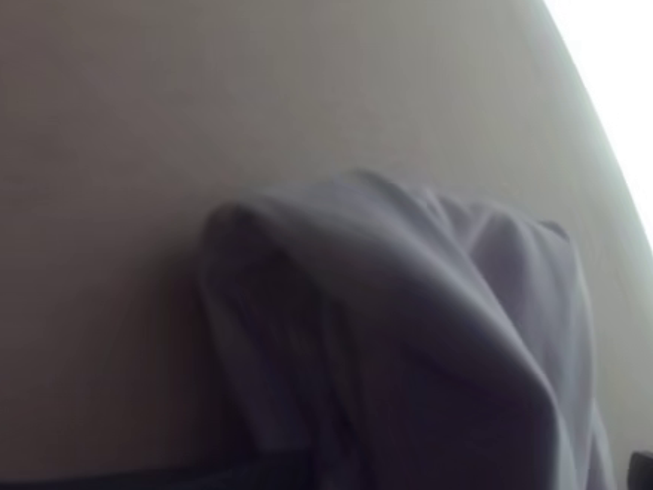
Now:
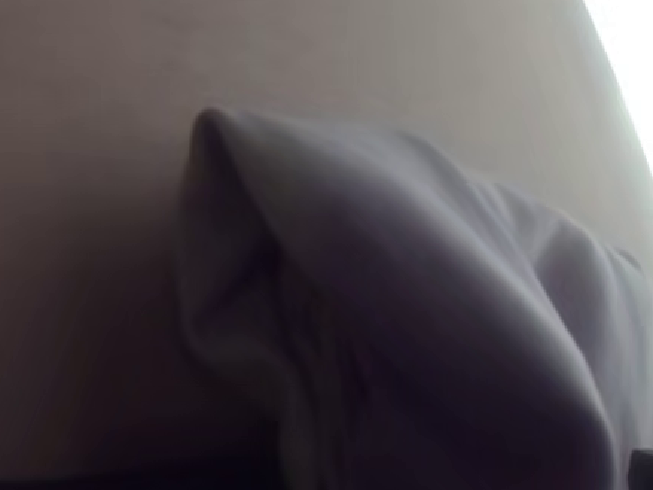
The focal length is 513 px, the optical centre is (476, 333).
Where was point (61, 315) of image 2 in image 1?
[159, 392]
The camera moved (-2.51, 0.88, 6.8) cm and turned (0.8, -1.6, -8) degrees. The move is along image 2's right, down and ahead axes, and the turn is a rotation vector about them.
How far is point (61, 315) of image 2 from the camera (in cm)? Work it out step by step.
Same point in image 1: (159, 392)
Lens distortion: too large to triangulate
Depth: about 5.9 cm
